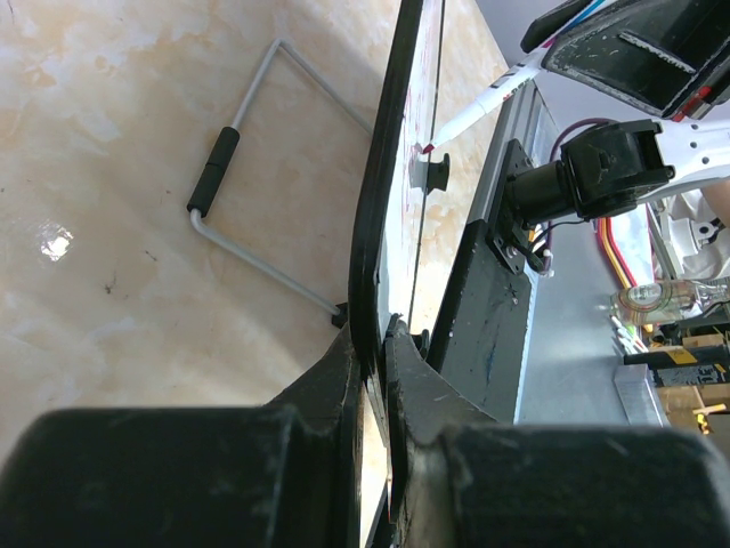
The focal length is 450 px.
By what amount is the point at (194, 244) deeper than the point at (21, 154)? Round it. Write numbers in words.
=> Five centimetres
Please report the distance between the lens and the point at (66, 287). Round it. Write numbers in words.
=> Seventeen centimetres
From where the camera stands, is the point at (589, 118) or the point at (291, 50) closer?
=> The point at (291, 50)
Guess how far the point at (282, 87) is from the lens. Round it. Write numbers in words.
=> Twenty-eight centimetres
